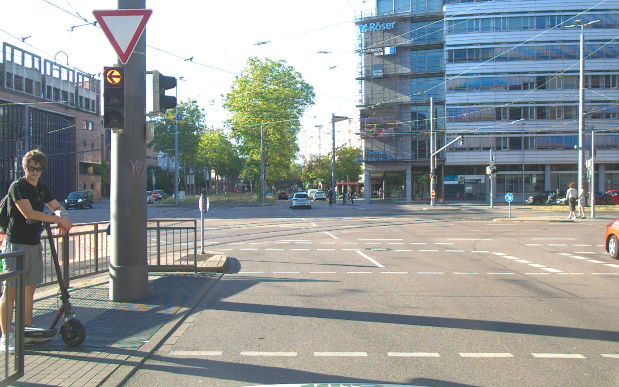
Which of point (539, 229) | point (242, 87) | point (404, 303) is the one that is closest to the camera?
point (404, 303)

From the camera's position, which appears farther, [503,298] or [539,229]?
[539,229]

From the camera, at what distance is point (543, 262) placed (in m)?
11.8

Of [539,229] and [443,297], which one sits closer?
[443,297]

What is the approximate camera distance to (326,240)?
16562 millimetres

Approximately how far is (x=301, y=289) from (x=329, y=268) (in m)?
2.34

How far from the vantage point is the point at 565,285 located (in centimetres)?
891

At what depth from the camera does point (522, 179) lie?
58.8m

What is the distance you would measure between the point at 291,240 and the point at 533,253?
7.12 meters

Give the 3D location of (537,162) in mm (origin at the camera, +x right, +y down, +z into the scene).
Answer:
(25388, -3035, 59269)

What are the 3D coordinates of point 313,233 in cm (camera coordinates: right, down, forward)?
(-5, 154, 1924)

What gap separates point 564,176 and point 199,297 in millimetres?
61109

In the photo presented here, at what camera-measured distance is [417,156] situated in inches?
2476

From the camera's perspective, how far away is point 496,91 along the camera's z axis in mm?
59657

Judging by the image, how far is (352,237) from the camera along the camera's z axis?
17.7 m

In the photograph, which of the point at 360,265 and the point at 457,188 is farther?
the point at 457,188

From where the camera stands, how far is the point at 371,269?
10.5 meters

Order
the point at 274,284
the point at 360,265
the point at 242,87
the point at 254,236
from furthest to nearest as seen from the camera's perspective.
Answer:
1. the point at 242,87
2. the point at 254,236
3. the point at 360,265
4. the point at 274,284

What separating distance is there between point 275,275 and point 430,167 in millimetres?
51010

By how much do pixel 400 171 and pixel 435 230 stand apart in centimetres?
4872

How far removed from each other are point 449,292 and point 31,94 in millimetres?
80708

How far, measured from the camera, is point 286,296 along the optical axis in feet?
25.3

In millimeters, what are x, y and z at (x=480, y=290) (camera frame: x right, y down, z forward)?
(2648, 1522, 8326)
